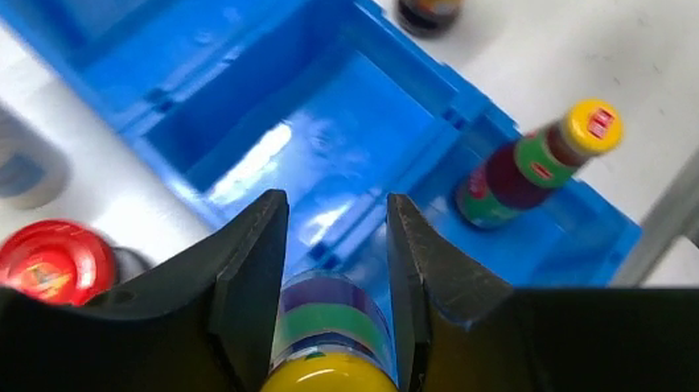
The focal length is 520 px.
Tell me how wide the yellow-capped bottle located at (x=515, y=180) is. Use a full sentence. In reality, the yellow-capped bottle located at (x=515, y=180) is 4.0 cm wide.
